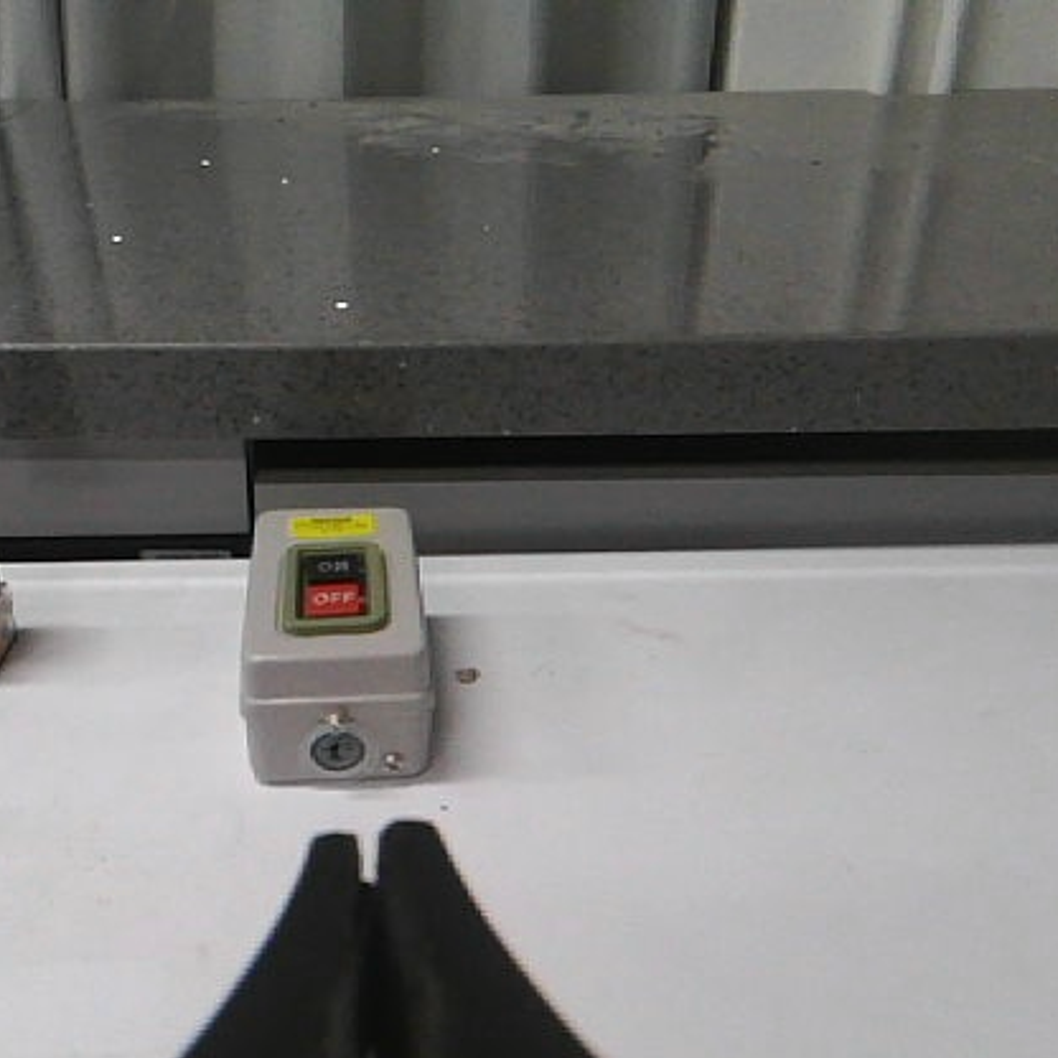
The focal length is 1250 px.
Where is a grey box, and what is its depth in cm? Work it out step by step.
Pixel: (336, 647)
Opposite edges: (242, 645), (431, 645)
Apparent span = 431 − 242 = 189 px
Actual span ≈ 5.7 cm
Depth = focal length × actual span ÷ apparent span = 1250 × 5.7 ÷ 189 = 37.7 cm
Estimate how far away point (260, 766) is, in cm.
38.9
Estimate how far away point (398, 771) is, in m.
0.390
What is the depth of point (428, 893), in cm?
9.7
